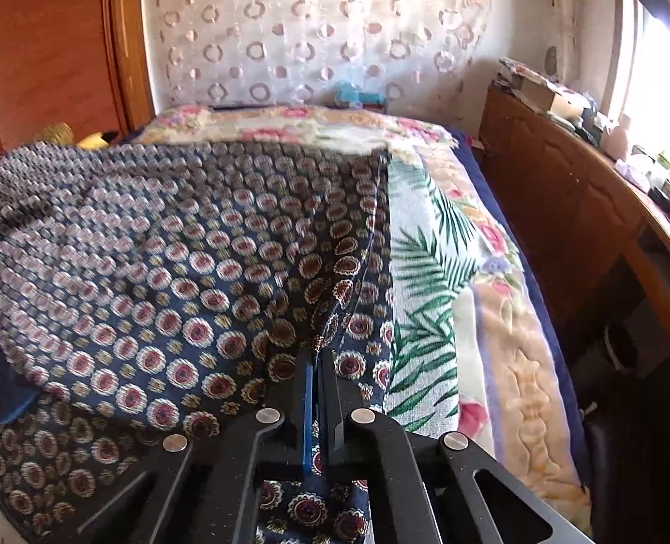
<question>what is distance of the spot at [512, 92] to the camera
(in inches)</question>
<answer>53.0 inches</answer>
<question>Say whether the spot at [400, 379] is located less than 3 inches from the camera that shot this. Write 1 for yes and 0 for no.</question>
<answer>0</answer>
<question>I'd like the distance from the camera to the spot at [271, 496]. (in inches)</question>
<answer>4.2 inches</answer>
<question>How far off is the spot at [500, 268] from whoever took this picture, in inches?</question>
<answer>25.5 inches</answer>
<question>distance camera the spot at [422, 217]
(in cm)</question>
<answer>25.3 centimeters</answer>
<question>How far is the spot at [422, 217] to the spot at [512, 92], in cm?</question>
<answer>181.8 centimeters</answer>
